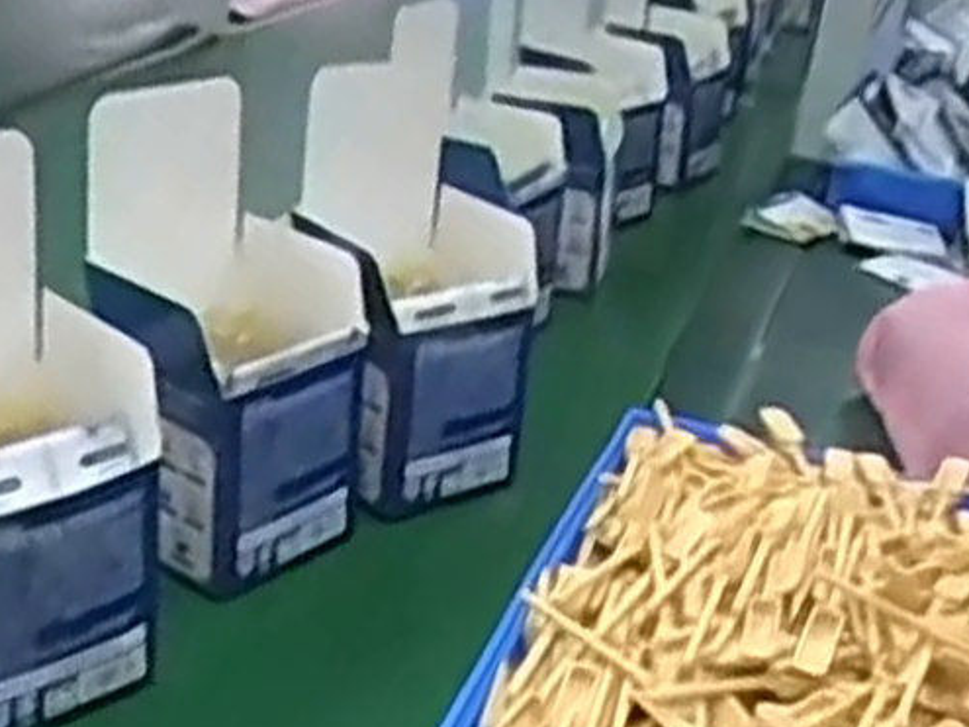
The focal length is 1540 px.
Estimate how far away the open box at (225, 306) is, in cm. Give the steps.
Opposite edges: (153, 86), (285, 569)
Actual size ≈ 20.2 cm
Apparent size = √((285 − 153)² + (569 − 86)²) = 501 px
Distance = focal length × actual size / apparent size = 1540 × 20.2 / 501 = 62.1 cm
